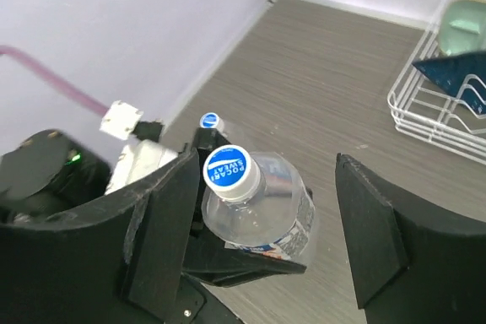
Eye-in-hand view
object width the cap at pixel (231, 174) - 35 mm.
